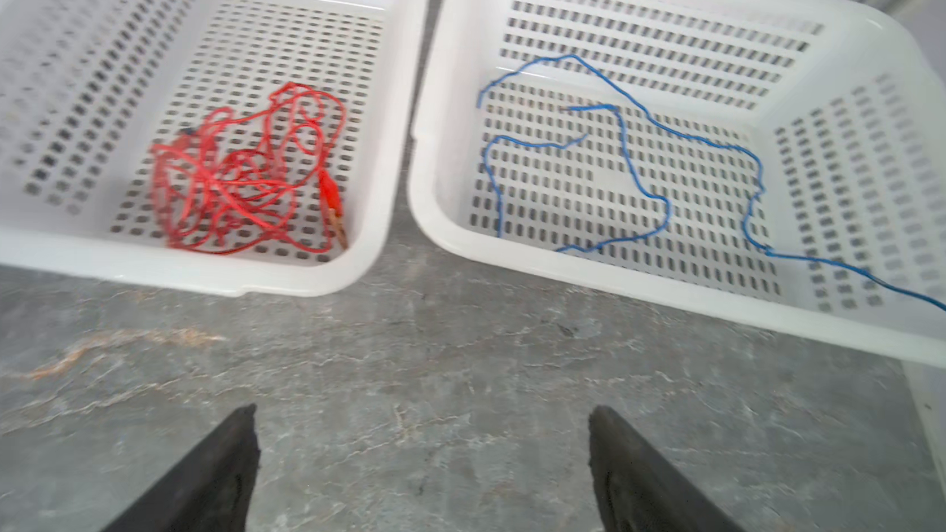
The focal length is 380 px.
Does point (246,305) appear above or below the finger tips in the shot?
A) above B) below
A
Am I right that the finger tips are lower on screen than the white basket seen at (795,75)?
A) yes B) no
A
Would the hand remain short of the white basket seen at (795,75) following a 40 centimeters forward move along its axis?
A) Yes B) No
B
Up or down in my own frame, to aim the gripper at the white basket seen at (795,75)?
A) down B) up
B
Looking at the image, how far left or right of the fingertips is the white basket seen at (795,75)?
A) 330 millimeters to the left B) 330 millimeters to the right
B
